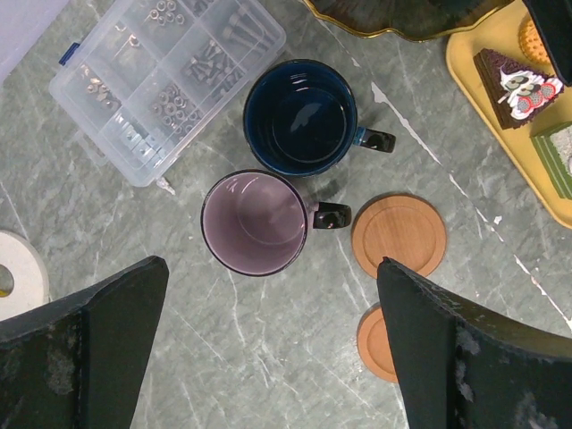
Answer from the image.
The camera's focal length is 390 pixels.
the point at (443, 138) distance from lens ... 14.2 inches
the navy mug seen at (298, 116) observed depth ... 14.9 inches
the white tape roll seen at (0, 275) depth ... 18.3 inches
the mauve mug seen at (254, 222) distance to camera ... 15.7 inches
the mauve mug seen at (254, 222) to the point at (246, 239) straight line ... 0.9 inches
